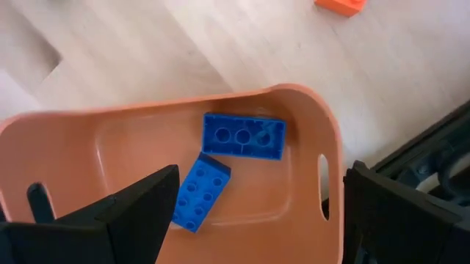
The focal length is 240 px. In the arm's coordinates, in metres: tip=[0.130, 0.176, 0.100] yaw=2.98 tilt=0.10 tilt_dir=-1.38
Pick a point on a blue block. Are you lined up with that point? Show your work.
Blue block: pixel (237, 136)
Spot straight below the gripper: (253, 131)
Offset right in the image ~ -0.013 m
Offset up in the image ~ -0.004 m
Image right, in the arm's axes = (cos(yaw), sin(yaw)) = (cos(2.98), sin(2.98)) = (-0.987, 0.161)
Image up, in the arm's axes = (-sin(yaw), cos(yaw)) = (-0.161, -0.987)
Move = offset right * image right + offset up * image up = -0.013 * (-0.987, 0.161) + (-0.004) * (-0.161, -0.987) = (0.013, 0.002) m
Goal = tip + move = (0.130, 0.176) + (0.013, 0.002) = (0.143, 0.178) m
Distance to move = sqrt(0.013**2 + 0.002**2) = 0.013 m
Lined up (within 0.02 m)? 0.013 < 0.02, so yes
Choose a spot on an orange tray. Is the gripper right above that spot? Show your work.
Orange tray: pixel (87, 151)
Spot straight below the gripper: (253, 131)
Offset right in the image ~ -0.143 m
Offset up in the image ~ -0.021 m
Image right, in the arm's axes = (cos(yaw), sin(yaw)) = (cos(2.98), sin(2.98)) = (-0.987, 0.161)
Image up, in the arm's axes = (-sin(yaw), cos(yaw)) = (-0.161, -0.987)
Move = offset right * image right + offset up * image up = -0.143 * (-0.987, 0.161) + (-0.021) * (-0.161, -0.987) = (0.145, -0.002) m
Goal = tip + move = (0.130, 0.176) + (0.145, -0.002) = (0.275, 0.174) m
Distance to move = sqrt(0.145**2 + (-0.002)**2) = 0.145 m
Lined up (within 0.02 m)? 0.145 >= 0.02, so no
